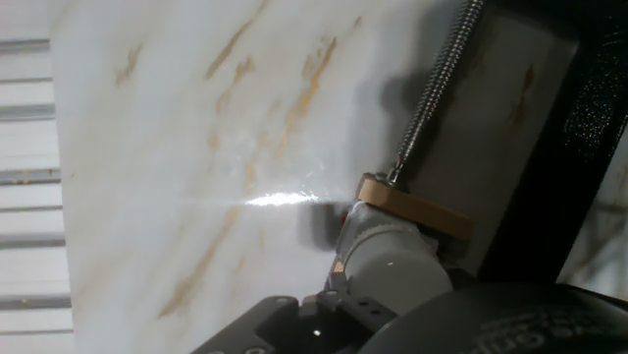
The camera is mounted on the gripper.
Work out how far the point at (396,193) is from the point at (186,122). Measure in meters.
I'd say 0.151 m.
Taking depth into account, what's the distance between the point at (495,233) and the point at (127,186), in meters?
It comes to 0.258 m.
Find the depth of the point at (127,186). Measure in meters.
Around 0.310 m.
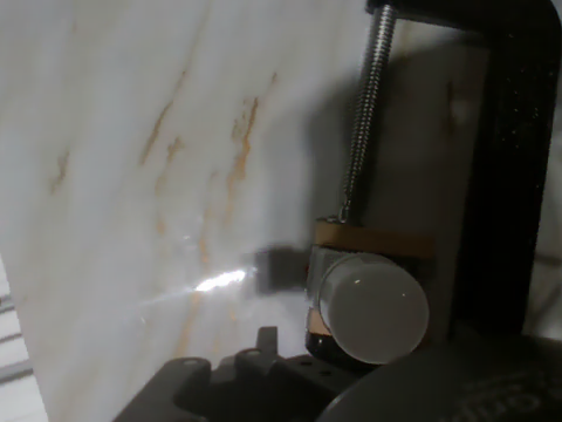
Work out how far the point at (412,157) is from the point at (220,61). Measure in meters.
I'd say 0.148 m.
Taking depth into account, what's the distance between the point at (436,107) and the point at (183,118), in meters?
It comes to 0.174 m.
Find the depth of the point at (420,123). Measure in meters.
Around 0.366 m.
